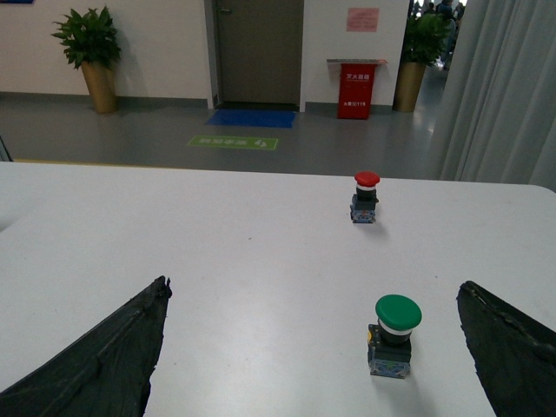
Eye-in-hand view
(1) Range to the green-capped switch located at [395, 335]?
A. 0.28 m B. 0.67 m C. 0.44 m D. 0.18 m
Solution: A
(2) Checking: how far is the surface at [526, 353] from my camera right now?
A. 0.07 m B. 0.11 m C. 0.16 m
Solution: A
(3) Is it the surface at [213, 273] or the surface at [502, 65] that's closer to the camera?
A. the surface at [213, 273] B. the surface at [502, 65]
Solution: A
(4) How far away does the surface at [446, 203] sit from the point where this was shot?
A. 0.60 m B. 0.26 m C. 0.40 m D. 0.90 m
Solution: A
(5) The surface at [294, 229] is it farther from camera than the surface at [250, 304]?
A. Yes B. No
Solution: A
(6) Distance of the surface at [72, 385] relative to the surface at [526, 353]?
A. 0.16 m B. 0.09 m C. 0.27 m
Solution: B
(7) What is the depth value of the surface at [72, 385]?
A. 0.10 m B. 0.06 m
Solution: B
